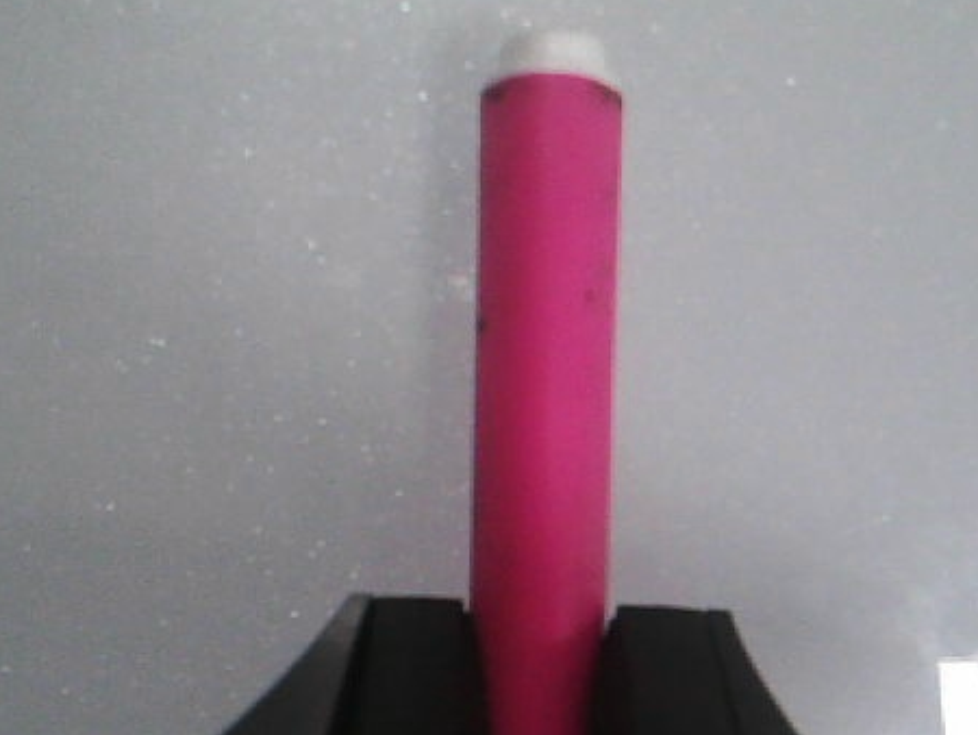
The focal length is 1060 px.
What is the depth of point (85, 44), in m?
0.124
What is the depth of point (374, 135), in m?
0.126
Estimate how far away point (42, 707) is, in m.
0.130
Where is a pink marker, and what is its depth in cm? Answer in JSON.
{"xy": [550, 109], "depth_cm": 10.6}
